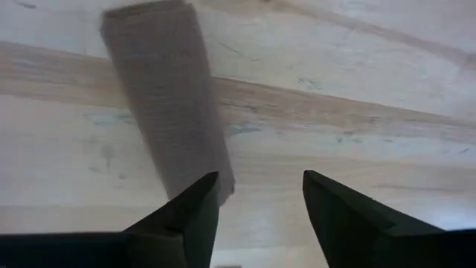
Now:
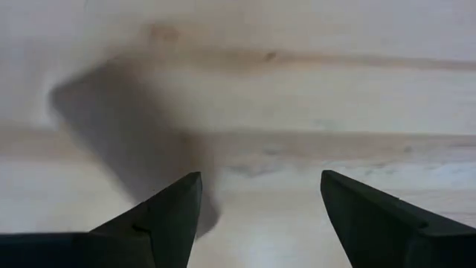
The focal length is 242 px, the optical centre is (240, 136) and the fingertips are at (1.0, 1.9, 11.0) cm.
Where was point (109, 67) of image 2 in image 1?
out of view
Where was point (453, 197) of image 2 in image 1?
[404, 170]
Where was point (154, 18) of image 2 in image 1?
out of view
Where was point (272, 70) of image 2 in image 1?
[267, 14]
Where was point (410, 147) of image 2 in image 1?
[374, 118]
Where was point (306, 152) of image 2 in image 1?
[288, 112]
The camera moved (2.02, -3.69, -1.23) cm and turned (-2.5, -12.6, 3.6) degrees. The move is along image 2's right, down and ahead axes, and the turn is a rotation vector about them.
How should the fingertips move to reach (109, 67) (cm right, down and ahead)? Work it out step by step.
Same point in image 1: out of view, so can't triangulate
Depth by eye ≈ 12.8 cm
Right of the camera = (x - centre x) · depth / focal length = (109 - 240) · 12.8 / 242 = -6.9 cm
Down from the camera = (y - centre y) · depth / focal length = (67 - 136) · 12.8 / 242 = -3.6 cm
Offset = (right, down, depth) - fingertips = (-6.9, -3.6, 12.8) - (1.0, 1.9, 11.0) = (-7.9, -5.5, 1.8) cm
Between the fingers? no
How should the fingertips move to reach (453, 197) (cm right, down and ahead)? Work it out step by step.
Same point in image 1: (404, 170)
Lens distortion: small
Corrected for the turn = (404, 170) rotated by (2.5, 12.6, -3.6) degrees = (498, 151)
Parallax in y = 151 - 197 = -46 px
Pixels from centre = 151 - 136 = 15 px
Depth = (focal length · move down - pixels from centre · move ahead) / parallax = (242 · (-3.69) - 15 · (-1.23)) / (-46) = (-892.98 - (-18.45)) / (-46) = -874.53 / (-46) = 19.0 cm
Right of the camera ≈ 17.0 cm
Down from the camera ≈ 4.9 cm
Offset = (right, down, depth) - fingertips = (17.0, 4.9, 19.0) - (1.0, 1.9, 11.0) = (16.0, 3.0, 8.0) cm
Between the fingers? no
